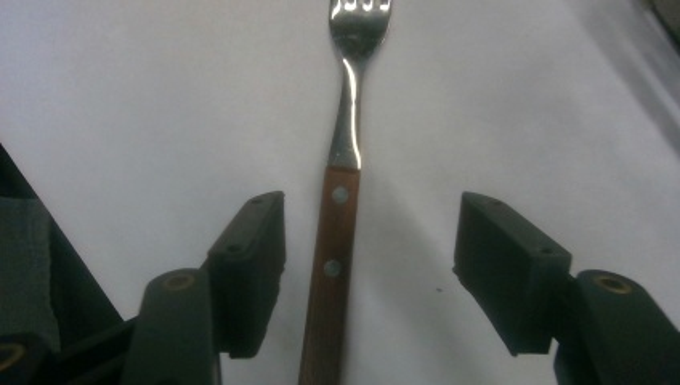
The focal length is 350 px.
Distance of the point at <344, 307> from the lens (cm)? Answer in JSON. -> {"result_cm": 13}
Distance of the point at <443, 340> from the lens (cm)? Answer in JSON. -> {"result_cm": 14}
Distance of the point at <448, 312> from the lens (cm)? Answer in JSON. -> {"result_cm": 14}
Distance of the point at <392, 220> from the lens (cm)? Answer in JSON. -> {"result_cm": 14}
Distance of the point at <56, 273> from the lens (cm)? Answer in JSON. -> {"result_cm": 14}
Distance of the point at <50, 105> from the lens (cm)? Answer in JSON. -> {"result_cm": 14}
